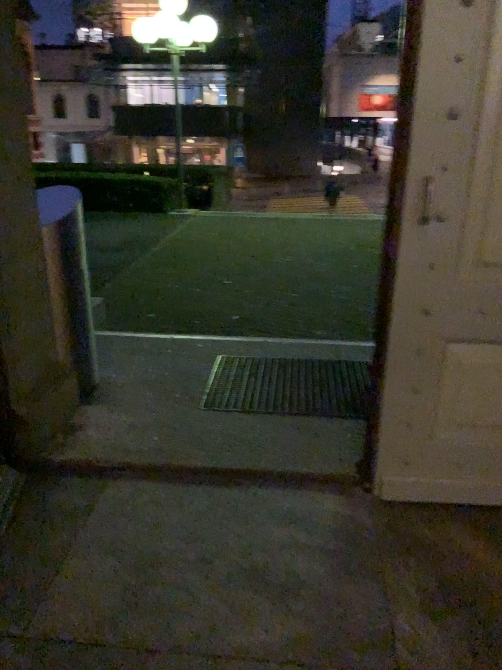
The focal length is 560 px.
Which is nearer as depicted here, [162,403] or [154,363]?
[162,403]

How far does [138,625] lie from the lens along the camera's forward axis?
1.59 metres

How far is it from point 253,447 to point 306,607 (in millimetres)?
856

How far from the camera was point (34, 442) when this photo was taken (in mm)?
2348

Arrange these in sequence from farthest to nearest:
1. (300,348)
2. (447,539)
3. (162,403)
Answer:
1. (300,348)
2. (162,403)
3. (447,539)

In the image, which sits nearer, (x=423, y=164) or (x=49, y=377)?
(x=423, y=164)

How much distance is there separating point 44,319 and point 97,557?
101 centimetres

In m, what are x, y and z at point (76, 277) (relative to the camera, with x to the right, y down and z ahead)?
(-0.84, -0.24, 2.68)

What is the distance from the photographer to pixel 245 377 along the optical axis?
316cm

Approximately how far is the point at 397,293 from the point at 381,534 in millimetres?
845

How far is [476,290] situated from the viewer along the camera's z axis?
183 centimetres

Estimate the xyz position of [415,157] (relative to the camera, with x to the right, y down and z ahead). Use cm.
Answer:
(51, -53, 172)

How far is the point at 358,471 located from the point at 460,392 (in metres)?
0.55

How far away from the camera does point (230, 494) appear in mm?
2148

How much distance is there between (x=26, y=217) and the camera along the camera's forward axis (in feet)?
7.31

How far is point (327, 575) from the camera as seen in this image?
5.83 ft

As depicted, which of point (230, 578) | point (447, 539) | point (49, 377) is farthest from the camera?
point (49, 377)

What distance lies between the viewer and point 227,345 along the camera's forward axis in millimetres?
3686

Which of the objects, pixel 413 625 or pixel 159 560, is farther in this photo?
pixel 159 560

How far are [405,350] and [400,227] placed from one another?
0.42m

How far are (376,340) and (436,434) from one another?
1.31 feet

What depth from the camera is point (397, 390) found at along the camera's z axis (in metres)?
1.99

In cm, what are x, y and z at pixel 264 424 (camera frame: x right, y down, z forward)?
(7, 46, 265)
